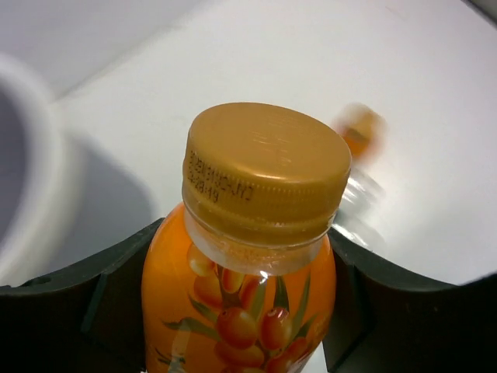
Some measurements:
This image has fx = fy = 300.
In this image, is the orange bottle near x=245, y=299 less than 9 centimeters from the tips of the fingers? Answer in JSON.
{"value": true}
